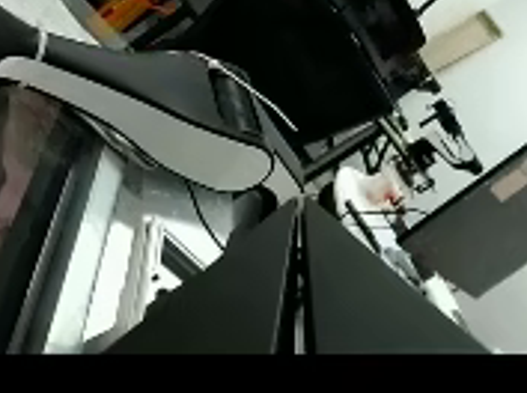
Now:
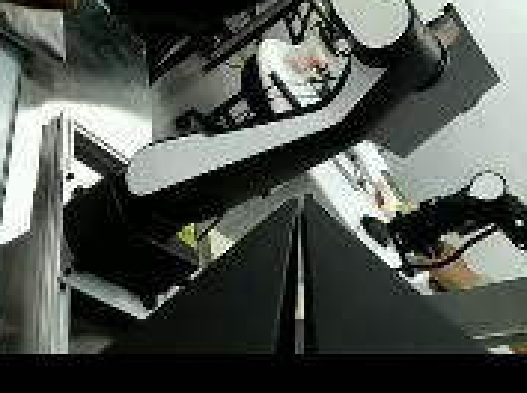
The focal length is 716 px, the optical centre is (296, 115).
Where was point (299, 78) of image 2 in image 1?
[373, 208]
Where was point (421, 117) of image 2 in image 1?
[495, 257]
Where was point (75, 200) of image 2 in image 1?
[158, 300]
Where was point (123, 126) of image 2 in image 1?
[205, 238]
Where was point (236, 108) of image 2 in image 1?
hidden
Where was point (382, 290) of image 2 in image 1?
on the gripper
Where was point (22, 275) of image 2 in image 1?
on the gripper
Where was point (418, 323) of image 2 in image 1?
on the gripper
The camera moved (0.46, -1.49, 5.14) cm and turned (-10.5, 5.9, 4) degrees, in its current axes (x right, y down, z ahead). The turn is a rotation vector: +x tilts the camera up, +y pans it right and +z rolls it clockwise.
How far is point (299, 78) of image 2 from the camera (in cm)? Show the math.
Same point in image 1: (373, 208)
Lens distortion: small
With the camera's turn undone = (373, 208) rotated by (10.5, -5.9, -4) degrees = (300, 73)
Shift in y = 73 − 78 = -5 px, too small to triangulate
Depth ≈ 205.7 cm
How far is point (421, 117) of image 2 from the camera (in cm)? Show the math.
Same point in image 1: (495, 257)
Lens distortion: small
With the camera's turn undone = (495, 257) rotated by (10.5, -5.9, -4) degrees = (419, 111)
Shift in y = 111 − 117 = -6 px, too small to triangulate
Depth ≈ 212.8 cm
